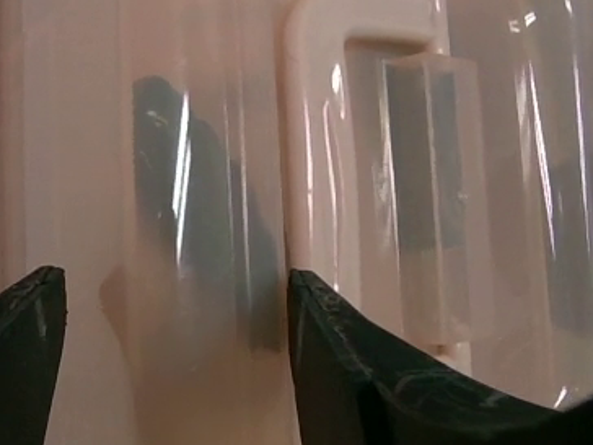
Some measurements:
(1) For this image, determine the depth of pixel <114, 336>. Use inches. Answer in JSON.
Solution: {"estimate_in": 6.0}
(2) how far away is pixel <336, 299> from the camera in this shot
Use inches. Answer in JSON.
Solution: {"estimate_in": 4.8}
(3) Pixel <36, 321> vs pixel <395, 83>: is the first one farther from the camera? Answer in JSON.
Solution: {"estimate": false}
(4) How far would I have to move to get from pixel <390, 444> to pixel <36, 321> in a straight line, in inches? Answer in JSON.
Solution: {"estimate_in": 3.1}
